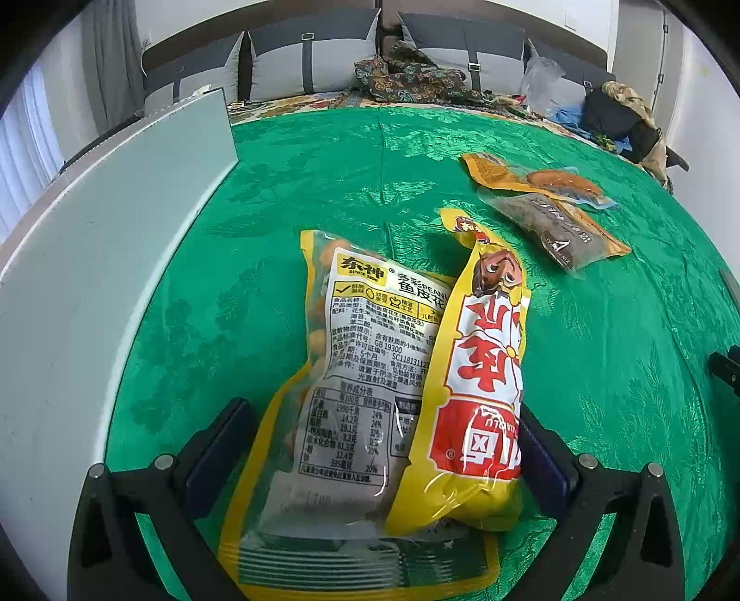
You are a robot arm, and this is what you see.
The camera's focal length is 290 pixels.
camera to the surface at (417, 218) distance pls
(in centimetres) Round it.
about 19 centimetres
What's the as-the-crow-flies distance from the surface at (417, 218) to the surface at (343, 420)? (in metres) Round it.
about 0.15 metres
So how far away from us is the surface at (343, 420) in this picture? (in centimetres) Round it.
about 8 centimetres
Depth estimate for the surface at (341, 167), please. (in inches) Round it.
about 9 inches
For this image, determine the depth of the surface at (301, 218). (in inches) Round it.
about 7 inches
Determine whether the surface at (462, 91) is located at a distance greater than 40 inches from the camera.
no
